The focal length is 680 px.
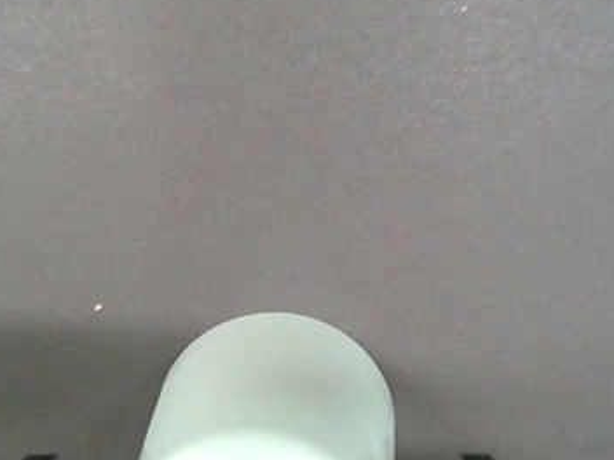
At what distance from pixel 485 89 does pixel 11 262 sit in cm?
16.1

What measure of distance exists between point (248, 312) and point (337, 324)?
29mm

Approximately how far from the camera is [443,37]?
0.212 m

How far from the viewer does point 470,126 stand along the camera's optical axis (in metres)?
0.213

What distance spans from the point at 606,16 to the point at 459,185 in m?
0.069

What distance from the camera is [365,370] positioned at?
7.77 inches

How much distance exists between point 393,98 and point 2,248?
0.134m

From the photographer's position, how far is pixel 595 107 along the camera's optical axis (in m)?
0.213

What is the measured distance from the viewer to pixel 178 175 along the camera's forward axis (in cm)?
21.4

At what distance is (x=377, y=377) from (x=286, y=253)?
0.048 meters

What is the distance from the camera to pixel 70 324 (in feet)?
0.710

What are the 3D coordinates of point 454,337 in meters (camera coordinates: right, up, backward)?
(0.047, -0.034, -0.217)

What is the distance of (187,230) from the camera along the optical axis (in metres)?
0.215

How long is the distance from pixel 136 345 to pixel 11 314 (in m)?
0.042

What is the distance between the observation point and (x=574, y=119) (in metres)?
0.213

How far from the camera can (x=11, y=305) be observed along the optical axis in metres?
0.216

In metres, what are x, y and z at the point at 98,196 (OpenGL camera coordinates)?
(-0.067, 0.011, -0.214)

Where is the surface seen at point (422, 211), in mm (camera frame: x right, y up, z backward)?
(36, 6, -214)
